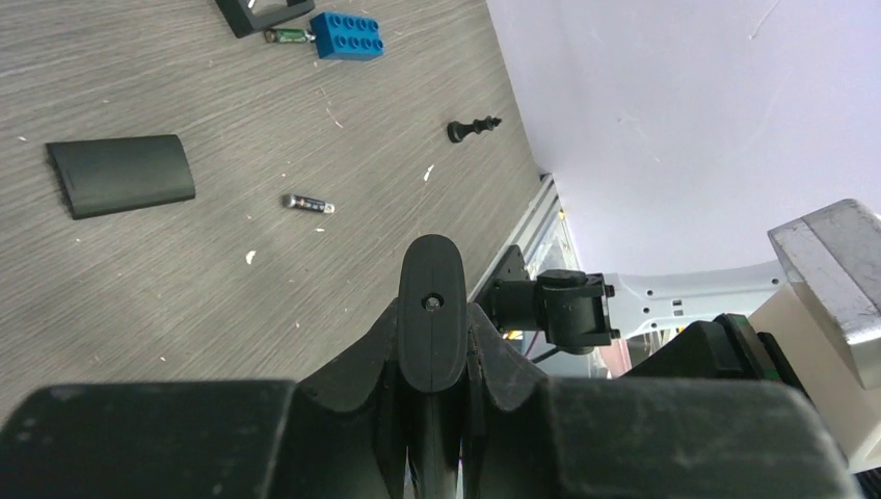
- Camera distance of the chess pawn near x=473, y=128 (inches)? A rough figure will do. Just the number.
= 20
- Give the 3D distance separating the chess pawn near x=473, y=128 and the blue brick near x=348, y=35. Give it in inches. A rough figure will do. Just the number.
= 7
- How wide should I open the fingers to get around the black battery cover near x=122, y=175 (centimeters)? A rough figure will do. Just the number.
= 4
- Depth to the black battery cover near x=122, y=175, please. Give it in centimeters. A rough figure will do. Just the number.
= 24
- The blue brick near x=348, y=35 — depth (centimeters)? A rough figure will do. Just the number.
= 37
